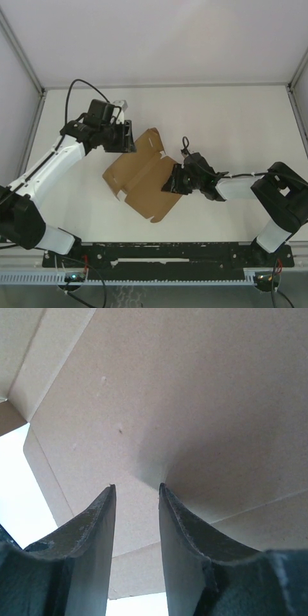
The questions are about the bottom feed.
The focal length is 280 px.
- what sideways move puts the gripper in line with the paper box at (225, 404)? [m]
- 0.038 m to the right
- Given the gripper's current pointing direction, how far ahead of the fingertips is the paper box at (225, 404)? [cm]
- 1.2 cm
